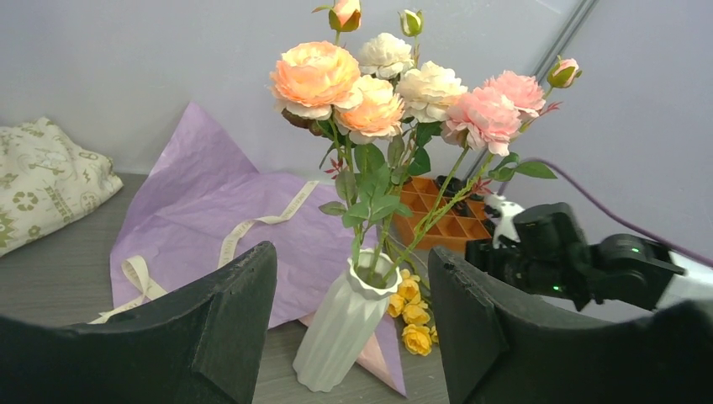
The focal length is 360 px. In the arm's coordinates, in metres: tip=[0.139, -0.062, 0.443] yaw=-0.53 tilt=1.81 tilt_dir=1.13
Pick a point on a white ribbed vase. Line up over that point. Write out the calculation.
White ribbed vase: at (345, 323)
Where the gripper would land: below the image
Error right in the image ≈ 0.086 m
Error up in the image ≈ 0.168 m
Image right, in the arm's axes = (cos(yaw), sin(yaw)) = (cos(-0.53), sin(-0.53)) = (0.863, -0.506)
Image up, in the arm's axes = (-sin(yaw), cos(yaw)) = (0.506, 0.863)
Move = error right · image right + error up · image up = 0.086 · (0.863, -0.506) + 0.168 · (0.506, 0.863) = (0.159, 0.101) m
Goal = tip + move = (0.139, -0.062) + (0.159, 0.101) = (0.298, 0.039) m
Length of the move = √(0.159² + 0.101²) = 0.188 m
Already lined up (within 0.02 m)? 0.188 ≥ 0.02, so no
